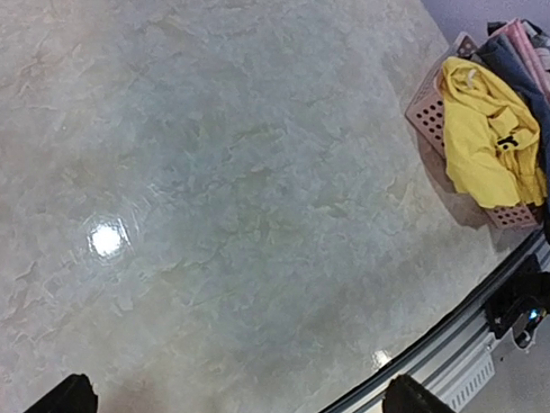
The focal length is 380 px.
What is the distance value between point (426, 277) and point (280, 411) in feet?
0.869

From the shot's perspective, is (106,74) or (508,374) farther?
(508,374)

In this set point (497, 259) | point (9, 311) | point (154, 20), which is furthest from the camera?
point (497, 259)

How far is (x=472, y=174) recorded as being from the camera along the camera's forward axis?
47.2cm

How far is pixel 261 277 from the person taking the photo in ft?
1.319

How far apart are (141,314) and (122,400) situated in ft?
0.290

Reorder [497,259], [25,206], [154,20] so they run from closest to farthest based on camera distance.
[25,206]
[154,20]
[497,259]

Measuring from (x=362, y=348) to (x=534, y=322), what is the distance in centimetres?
40.5

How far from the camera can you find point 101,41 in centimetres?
39.4

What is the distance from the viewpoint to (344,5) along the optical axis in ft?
1.895

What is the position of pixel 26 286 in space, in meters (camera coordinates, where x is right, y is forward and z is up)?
(-0.234, 0.304, -0.077)

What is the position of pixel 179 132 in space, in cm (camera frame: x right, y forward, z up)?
(-10.4, 40.6, 8.2)

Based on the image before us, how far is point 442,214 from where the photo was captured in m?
0.536

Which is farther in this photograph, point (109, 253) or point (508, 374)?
point (508, 374)

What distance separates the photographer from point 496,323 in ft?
1.714

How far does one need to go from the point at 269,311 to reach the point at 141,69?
0.309 meters

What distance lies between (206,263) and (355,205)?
20.3 centimetres

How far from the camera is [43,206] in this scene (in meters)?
0.329

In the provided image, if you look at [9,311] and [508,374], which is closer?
[9,311]

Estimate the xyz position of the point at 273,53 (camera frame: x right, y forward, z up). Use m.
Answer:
(0.001, 0.487, 0.205)

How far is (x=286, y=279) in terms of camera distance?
413mm

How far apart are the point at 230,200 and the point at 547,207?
47.7 cm

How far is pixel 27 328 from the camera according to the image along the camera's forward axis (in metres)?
0.295
